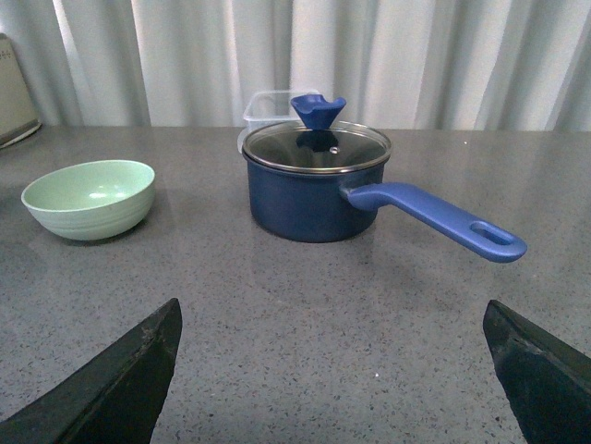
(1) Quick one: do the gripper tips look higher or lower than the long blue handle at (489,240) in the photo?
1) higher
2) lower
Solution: 2
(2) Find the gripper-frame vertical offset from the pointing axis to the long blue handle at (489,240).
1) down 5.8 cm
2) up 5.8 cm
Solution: 1
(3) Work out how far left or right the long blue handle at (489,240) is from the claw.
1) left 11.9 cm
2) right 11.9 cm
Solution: 2
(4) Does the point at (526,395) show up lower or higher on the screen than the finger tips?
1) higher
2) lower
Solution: 2
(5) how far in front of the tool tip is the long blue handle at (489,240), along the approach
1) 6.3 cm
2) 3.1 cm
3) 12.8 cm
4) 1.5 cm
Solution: 3
